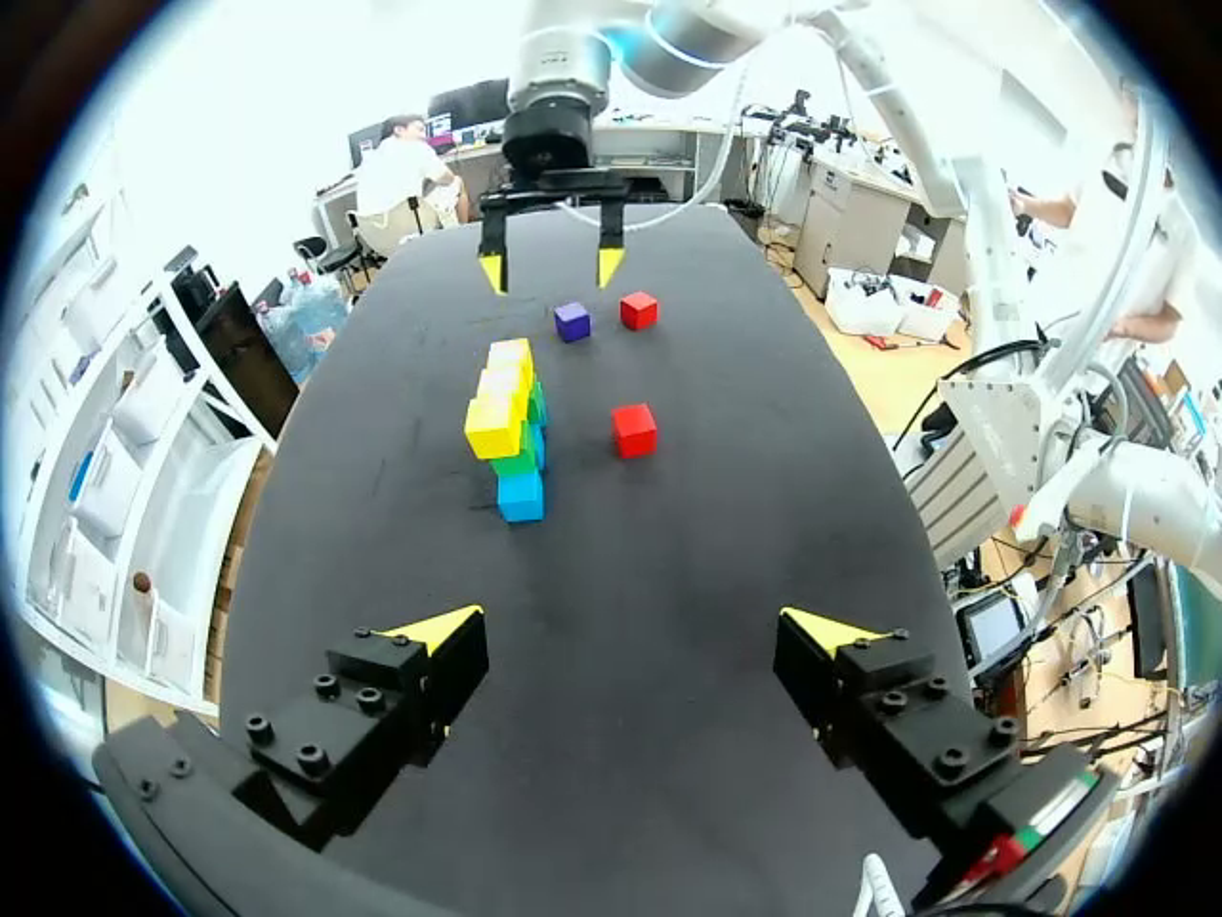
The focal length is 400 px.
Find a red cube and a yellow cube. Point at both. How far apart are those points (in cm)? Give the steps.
Red cube: pixel (634, 425), depth ~ 32.7 cm
Yellow cube: pixel (493, 428), depth ~ 25.0 cm
Offset across the image ~ 9.3 cm
Depth offset = 32.7 - 25.0 = 7.7 cm
Distance = sqrt(offset across the image**2 + depth offset**2) = sqrt(9.3**2 + 7.7**2) = 12.1 cm
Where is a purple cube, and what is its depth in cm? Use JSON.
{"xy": [575, 323], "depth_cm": 41.7}
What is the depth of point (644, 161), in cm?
216.3
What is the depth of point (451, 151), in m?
1.674
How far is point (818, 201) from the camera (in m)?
1.593
